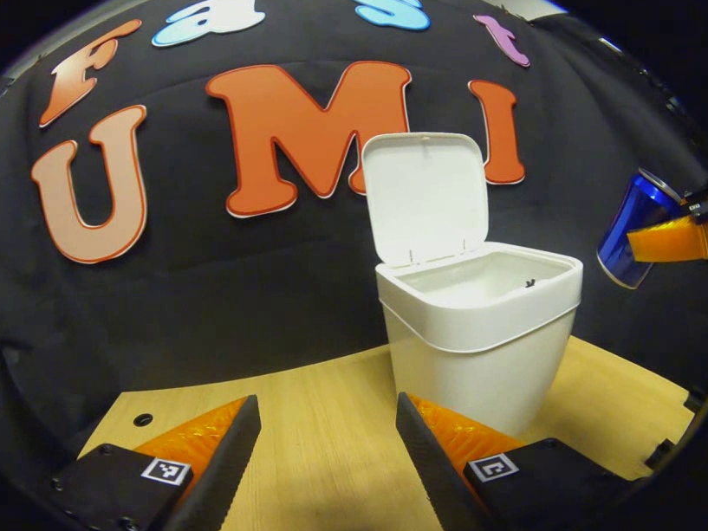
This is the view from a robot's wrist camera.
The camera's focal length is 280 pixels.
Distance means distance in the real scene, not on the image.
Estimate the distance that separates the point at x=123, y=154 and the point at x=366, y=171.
38.4 centimeters
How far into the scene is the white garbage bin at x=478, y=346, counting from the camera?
20.2 centimeters
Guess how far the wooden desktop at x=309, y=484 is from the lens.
25.9 centimeters
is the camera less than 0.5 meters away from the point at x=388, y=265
yep
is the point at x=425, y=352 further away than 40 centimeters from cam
nope
